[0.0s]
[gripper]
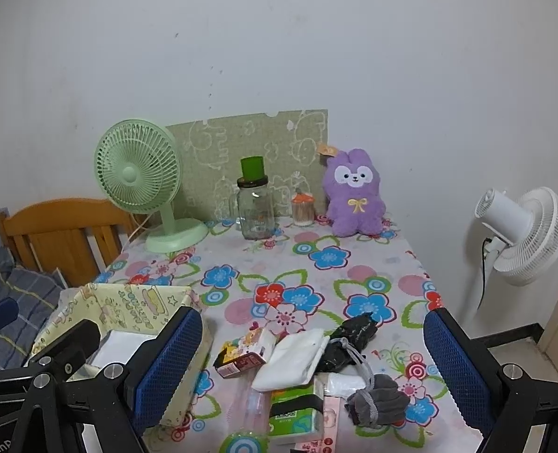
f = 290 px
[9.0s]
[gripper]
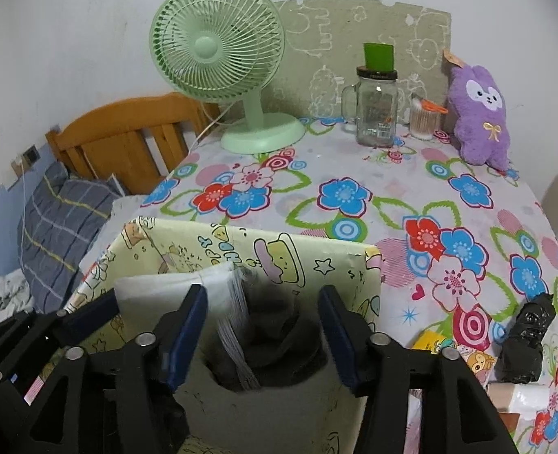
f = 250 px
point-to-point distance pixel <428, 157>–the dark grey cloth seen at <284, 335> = 39 centimetres
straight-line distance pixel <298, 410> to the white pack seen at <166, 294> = 13 centimetres
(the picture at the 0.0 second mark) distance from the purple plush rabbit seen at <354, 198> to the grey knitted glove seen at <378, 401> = 47 centimetres
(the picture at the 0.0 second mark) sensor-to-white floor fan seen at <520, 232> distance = 54 centimetres
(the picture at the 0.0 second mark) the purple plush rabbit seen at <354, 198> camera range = 63 centimetres
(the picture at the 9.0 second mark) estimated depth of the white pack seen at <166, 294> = 14 centimetres
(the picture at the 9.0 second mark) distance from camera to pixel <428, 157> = 38 centimetres
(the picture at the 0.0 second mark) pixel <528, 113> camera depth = 59 centimetres
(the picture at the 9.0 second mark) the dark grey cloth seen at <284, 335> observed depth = 17 centimetres
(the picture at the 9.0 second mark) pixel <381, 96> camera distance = 35 centimetres
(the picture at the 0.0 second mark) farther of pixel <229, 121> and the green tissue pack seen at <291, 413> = pixel <229, 121>
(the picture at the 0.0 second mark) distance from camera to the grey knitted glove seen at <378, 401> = 24 centimetres
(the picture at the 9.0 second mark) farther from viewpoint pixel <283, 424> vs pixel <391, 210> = pixel <391, 210>
